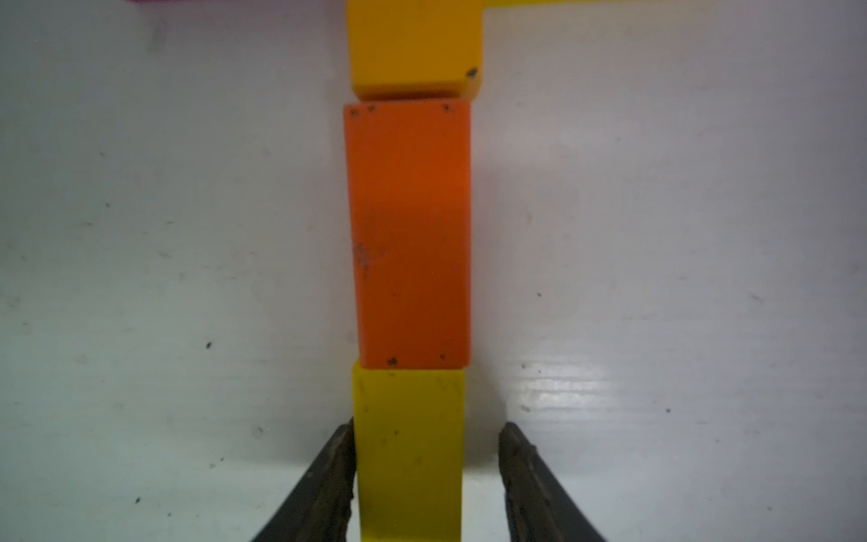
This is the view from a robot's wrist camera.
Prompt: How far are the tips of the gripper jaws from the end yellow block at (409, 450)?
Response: 1.2 centimetres

